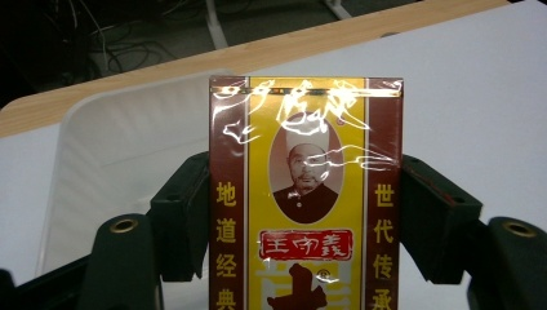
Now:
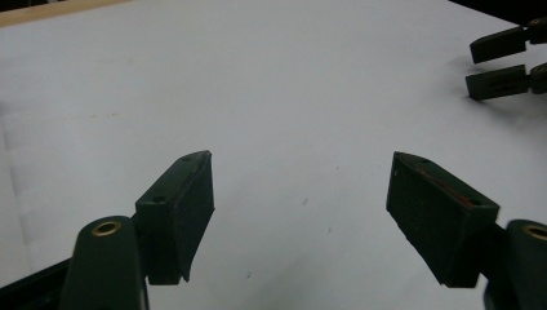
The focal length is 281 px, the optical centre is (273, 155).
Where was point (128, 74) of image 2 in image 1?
hidden
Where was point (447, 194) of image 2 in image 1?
on the gripper
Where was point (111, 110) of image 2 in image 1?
hidden
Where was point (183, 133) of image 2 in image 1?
hidden
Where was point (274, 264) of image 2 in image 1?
out of view
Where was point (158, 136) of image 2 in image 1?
hidden
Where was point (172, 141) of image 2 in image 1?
hidden
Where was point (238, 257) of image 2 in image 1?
out of view
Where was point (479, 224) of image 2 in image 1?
on the gripper
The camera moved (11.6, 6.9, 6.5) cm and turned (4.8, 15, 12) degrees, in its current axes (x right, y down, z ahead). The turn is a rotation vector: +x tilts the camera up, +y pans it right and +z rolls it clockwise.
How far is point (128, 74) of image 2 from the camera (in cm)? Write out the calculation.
Match in image 1: hidden, so can't triangulate
Depth ≈ 24.0 cm
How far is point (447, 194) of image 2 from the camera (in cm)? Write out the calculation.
Match in image 1: it moves with the camera, so can't triangulate
Depth ≈ 7.2 cm
